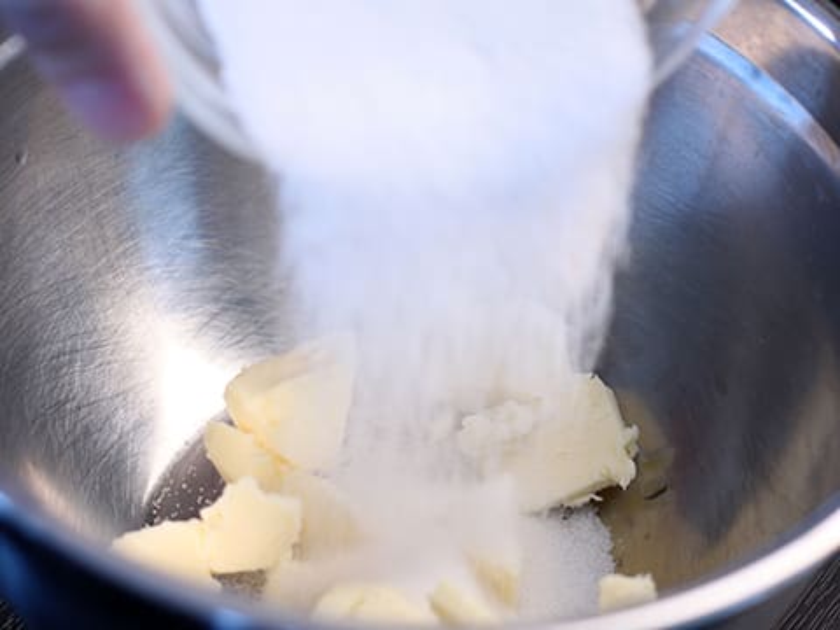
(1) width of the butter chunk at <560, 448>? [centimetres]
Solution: That'd be about 2.9cm.
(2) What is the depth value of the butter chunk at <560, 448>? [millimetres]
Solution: 422mm, roughly.
